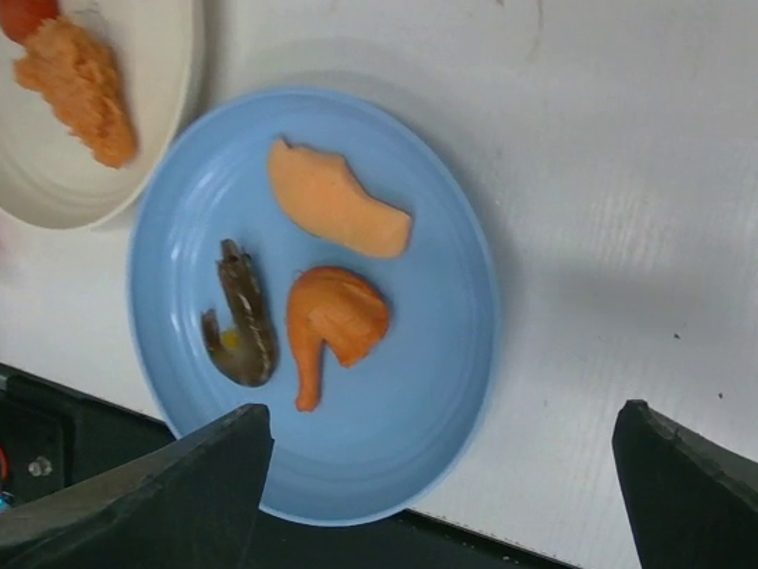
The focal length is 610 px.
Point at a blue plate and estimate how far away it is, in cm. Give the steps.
Pixel: (370, 449)
Edge pixels: (313, 88), (313, 523)
Size in the image = 523 − 88 = 435 px
True size ≈ 19.9 cm
Depth = focal length × true size ÷ size in the image = 610 × 19.9 ÷ 435 = 27.9 cm
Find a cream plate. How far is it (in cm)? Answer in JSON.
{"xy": [28, 164], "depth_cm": 34.8}
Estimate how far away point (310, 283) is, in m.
0.276
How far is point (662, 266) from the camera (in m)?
0.236
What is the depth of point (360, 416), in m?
0.296
